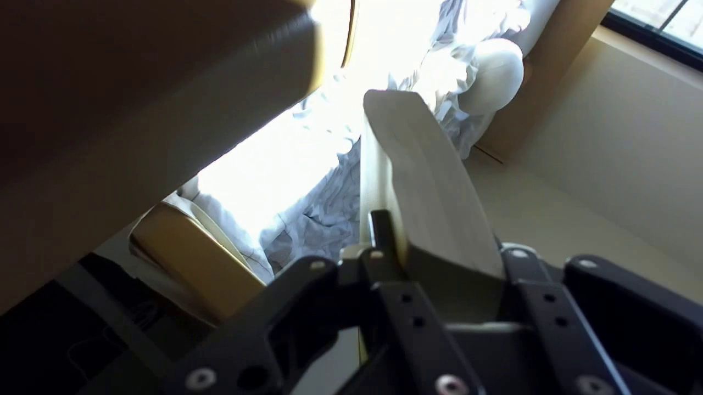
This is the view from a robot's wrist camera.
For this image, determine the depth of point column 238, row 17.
36.3 cm from the camera.
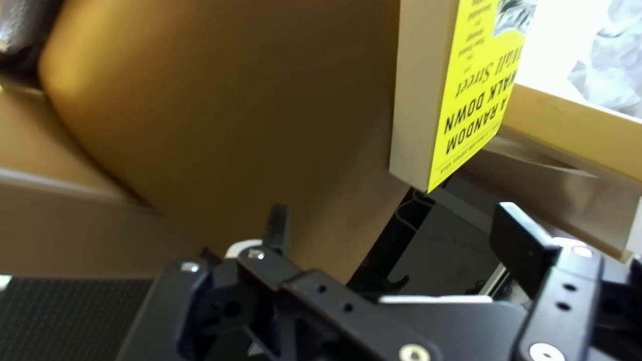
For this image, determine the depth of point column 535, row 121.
47.8 cm from the camera.
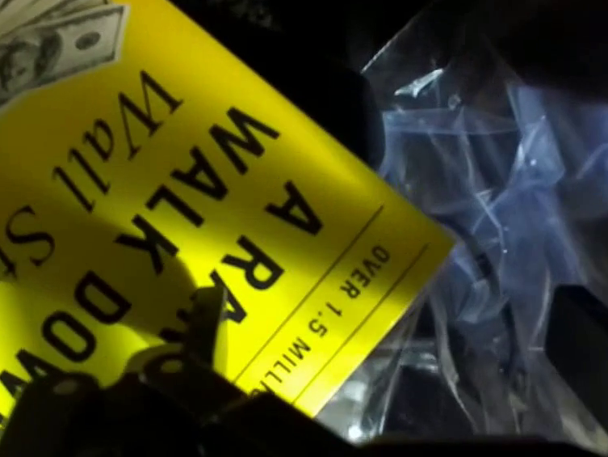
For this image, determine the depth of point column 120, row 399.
11.0 cm from the camera.
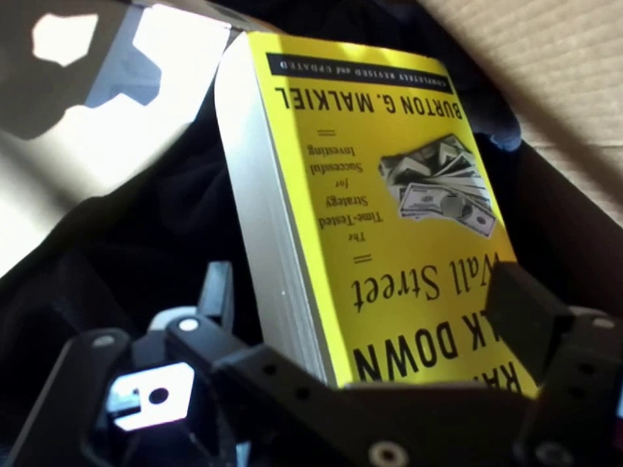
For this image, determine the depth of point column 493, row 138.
27.7 cm from the camera.
